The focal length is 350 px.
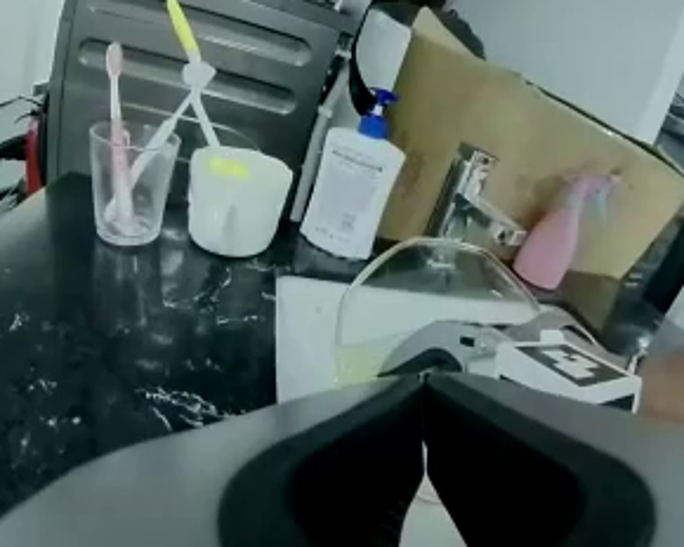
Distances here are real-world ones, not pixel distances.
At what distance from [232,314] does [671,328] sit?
0.740 metres

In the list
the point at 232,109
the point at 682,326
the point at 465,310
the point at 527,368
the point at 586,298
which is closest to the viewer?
the point at 527,368

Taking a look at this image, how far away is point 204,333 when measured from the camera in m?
0.273

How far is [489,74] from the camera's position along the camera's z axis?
1.447 ft

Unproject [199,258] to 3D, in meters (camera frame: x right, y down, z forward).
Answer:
(-0.140, -0.012, 0.349)

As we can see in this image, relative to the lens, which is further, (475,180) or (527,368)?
(475,180)

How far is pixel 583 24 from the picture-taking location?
837 mm

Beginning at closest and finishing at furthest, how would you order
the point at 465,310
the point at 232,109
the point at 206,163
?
the point at 206,163
the point at 465,310
the point at 232,109

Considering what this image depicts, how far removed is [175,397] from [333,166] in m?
0.273

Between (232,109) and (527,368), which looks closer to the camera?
(527,368)

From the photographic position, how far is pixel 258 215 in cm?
34.5

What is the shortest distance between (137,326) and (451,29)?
1325mm

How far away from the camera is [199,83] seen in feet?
1.045

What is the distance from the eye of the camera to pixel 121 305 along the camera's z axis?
10.54 inches

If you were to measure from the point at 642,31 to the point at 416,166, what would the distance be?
0.843m

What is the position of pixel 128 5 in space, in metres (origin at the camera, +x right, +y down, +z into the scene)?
(-0.392, -0.430, 0.477)

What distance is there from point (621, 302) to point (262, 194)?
65.9 centimetres

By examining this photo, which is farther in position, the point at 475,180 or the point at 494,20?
the point at 494,20

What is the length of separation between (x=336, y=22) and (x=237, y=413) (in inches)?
24.40

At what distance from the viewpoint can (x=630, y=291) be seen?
62.1 cm

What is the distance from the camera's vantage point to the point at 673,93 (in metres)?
0.624

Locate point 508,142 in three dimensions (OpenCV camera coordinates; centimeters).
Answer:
(23.2, -18.1, 43.8)

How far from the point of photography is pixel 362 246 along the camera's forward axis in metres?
0.425
